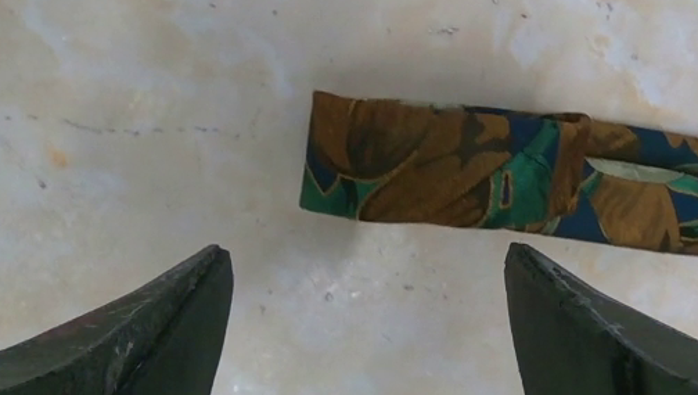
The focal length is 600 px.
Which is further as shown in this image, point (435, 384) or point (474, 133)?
point (435, 384)

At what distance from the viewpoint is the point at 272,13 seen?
0.598ft

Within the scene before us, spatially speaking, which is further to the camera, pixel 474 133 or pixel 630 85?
pixel 630 85

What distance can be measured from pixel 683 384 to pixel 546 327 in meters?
0.048

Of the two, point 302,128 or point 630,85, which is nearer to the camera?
point 302,128

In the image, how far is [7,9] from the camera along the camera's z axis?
165 mm

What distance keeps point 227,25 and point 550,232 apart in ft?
0.419

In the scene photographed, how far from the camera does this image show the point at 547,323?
113mm

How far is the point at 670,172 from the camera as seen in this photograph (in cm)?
21.9

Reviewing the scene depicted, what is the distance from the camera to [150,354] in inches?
3.87

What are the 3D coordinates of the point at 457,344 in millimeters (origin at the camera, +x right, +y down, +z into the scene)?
(41, 54, 222)

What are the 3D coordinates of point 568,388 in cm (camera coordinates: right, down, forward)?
(3.8, 3.3, 10.1)

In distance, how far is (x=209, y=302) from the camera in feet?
0.428

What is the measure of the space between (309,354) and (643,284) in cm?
13.8

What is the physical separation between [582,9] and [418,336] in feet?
0.431

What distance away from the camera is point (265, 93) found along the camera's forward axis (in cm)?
18.7

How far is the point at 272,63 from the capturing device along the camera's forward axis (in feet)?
0.608
